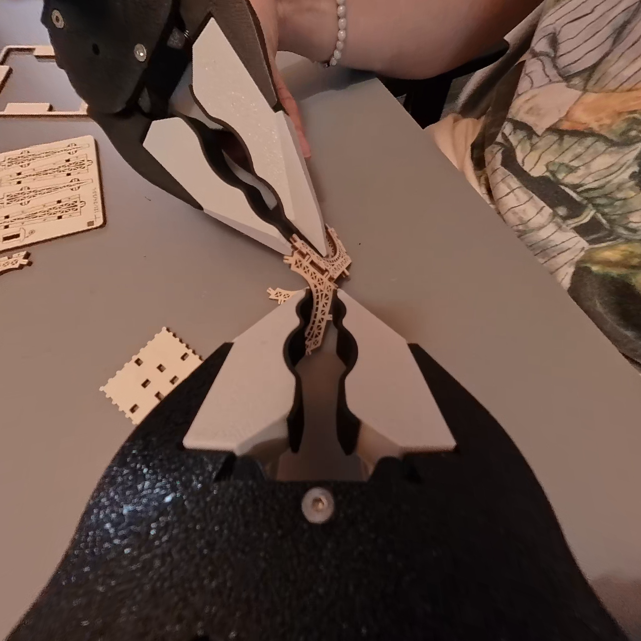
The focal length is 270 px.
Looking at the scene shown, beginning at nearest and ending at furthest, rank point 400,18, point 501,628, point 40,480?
point 501,628 → point 40,480 → point 400,18

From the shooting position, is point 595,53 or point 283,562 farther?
point 595,53

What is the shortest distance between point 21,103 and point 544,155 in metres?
0.42

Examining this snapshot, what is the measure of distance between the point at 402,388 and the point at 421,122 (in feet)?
1.51

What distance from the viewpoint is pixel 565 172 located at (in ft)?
0.64

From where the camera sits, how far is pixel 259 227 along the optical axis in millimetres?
135

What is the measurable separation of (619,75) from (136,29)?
276mm

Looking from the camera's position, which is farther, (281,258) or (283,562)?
(281,258)

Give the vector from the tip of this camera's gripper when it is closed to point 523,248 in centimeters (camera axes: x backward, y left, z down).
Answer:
(-3.6, -14.3, -3.6)

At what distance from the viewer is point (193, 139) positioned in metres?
0.13

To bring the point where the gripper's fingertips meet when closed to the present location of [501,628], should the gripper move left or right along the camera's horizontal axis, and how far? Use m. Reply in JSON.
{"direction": "right", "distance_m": 0.025}

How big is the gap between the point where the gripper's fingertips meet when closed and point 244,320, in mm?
51

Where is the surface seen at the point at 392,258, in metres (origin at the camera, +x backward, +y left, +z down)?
(-0.184, -0.049, -0.043)

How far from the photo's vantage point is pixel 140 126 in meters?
0.13

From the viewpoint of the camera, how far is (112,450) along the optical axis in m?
0.14

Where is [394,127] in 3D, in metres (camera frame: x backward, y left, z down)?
(-0.226, -0.062, -0.163)

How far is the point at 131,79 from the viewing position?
0.12 metres

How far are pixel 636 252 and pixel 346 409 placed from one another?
23.1cm

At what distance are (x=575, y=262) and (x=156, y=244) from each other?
0.29 meters

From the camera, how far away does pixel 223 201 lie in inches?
5.31

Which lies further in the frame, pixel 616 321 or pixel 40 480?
pixel 616 321

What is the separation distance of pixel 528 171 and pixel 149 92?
0.835ft

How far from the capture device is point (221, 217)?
140 millimetres

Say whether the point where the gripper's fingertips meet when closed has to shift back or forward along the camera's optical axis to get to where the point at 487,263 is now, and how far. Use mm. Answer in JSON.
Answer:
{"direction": "forward", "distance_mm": 31}

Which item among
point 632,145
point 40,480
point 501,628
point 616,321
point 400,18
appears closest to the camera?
point 501,628

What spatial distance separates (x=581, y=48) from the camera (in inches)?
7.21

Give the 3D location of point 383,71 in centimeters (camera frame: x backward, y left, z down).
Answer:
(-25.4, -5.9, -23.5)
